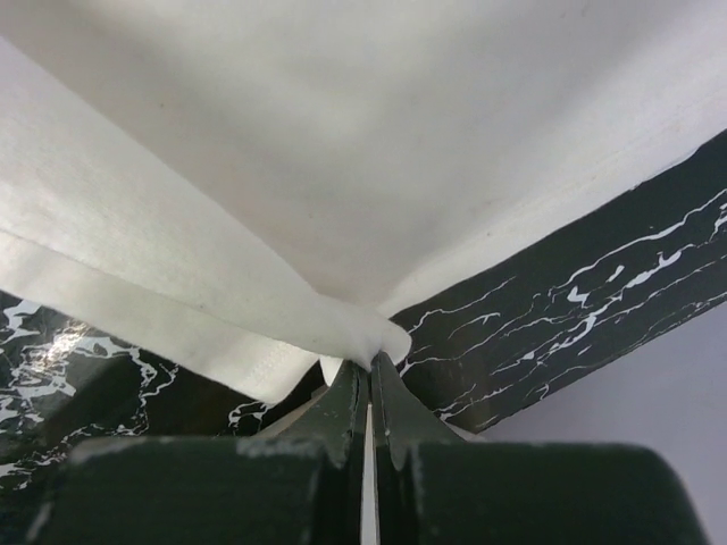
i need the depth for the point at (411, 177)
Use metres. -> 0.143 metres from the camera.
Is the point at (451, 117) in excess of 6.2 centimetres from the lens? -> Yes
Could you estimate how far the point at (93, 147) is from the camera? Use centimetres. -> It's roughly 11.2 centimetres from the lens.
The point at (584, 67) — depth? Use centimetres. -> I'd estimate 12.9 centimetres.
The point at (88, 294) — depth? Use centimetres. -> Roughly 15.3 centimetres from the viewpoint.
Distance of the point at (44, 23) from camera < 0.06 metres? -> No
